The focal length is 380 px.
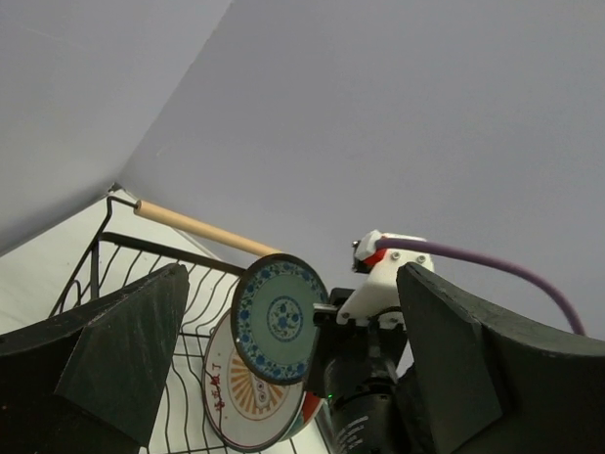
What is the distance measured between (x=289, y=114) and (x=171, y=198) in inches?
12.10

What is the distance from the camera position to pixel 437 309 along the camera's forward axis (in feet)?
0.36

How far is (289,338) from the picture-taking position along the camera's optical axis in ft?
1.46

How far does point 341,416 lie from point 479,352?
189 millimetres

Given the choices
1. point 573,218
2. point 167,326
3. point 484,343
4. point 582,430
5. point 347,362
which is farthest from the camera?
point 573,218

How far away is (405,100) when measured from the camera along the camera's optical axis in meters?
0.69

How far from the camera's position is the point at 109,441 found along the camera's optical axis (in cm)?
9.2

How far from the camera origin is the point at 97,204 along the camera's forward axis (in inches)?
27.13

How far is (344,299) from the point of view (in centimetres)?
29.6

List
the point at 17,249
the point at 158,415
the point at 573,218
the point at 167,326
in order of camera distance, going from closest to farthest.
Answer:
the point at 167,326
the point at 158,415
the point at 17,249
the point at 573,218

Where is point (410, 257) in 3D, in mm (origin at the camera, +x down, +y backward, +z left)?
(22, -269, -76)

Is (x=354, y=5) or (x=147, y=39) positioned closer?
(x=147, y=39)

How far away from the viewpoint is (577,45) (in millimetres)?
615

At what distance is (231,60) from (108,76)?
27.6cm

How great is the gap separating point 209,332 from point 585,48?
0.78 metres

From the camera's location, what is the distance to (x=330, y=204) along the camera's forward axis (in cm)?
78.3

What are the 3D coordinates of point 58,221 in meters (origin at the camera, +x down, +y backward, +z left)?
(-0.009, -0.611, 0.390)

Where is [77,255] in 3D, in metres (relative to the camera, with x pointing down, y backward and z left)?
(0.043, -0.576, 0.339)

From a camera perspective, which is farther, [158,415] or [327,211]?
[327,211]

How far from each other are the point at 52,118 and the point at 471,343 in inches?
19.45

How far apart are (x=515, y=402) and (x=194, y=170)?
30.51 inches

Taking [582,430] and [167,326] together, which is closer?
[582,430]

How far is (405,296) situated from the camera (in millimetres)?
145
